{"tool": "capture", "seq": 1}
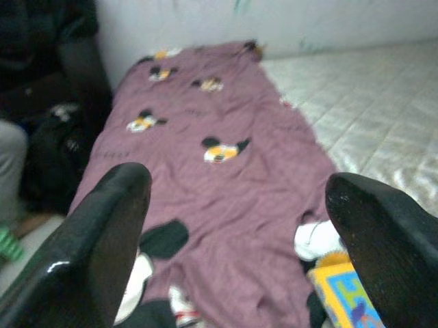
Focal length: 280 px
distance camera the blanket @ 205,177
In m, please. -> Roughly 0.638 m from the viewpoint.
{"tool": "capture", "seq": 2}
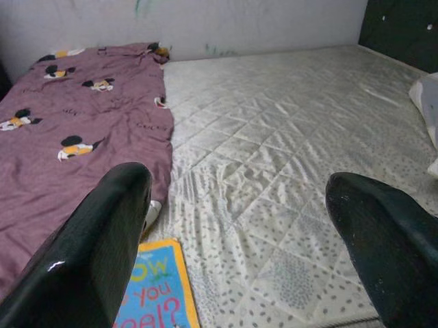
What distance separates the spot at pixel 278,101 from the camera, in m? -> Its depth is about 0.988 m.
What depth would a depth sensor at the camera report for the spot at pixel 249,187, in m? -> Around 0.630 m.
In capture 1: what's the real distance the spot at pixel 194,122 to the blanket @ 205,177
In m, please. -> About 0.271 m, straight-line.
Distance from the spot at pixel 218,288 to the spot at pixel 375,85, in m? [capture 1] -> Estimated: 0.971 m.
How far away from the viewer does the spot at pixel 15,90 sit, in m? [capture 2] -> It's roughly 1.065 m from the lens.
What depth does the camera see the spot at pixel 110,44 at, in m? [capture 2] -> Its depth is about 1.319 m.
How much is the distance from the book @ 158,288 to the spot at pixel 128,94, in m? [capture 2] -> Around 0.778 m, point to point.
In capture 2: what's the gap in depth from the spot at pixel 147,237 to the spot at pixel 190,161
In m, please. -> Around 0.194 m, I think.
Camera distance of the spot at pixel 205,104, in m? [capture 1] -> Its depth is about 0.935 m.
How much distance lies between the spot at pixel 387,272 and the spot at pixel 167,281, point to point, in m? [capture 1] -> It's about 0.394 m.
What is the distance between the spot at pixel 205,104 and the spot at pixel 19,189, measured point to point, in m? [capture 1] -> It comes to 0.680 m.
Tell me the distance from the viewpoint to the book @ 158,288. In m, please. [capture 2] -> Around 0.437 m.
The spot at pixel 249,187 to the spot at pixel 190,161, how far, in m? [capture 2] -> roughly 0.182 m
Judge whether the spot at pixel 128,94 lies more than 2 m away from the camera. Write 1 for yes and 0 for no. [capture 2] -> 0
